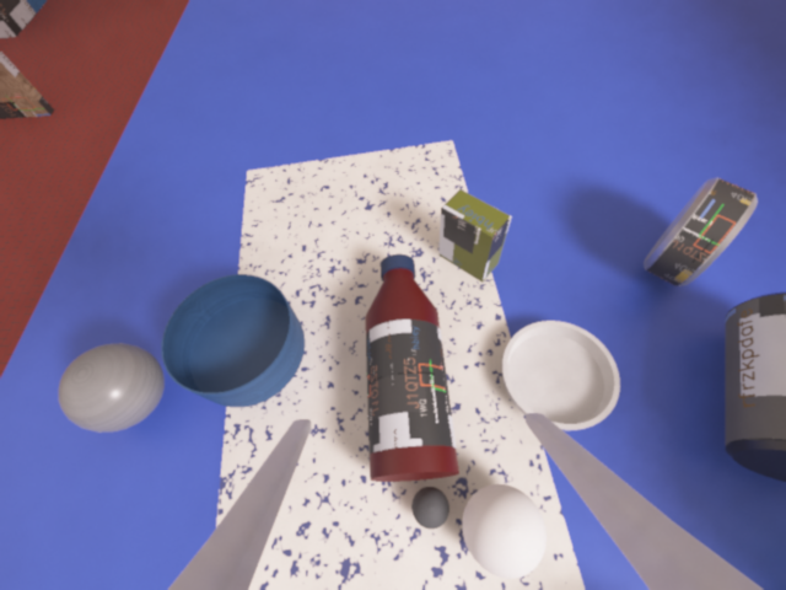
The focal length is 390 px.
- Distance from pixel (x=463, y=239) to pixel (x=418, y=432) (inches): 6.4
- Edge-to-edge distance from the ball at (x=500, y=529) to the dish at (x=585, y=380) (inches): 2.0
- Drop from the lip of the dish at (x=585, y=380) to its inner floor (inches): 0.5
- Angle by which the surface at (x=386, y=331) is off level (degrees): 23
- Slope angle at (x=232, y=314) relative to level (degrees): 0
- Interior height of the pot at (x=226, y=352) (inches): 1.5
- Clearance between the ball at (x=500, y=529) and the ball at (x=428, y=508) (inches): 0.4
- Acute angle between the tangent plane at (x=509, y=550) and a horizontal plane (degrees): 24
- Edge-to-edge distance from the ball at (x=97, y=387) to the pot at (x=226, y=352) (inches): 0.4
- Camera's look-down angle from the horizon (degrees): 60
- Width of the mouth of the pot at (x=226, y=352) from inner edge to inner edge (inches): 3.9
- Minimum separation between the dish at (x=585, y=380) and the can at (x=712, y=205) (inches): 3.0
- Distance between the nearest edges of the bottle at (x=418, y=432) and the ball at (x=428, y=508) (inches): 0.2
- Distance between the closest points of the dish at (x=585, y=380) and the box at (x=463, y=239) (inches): 2.3
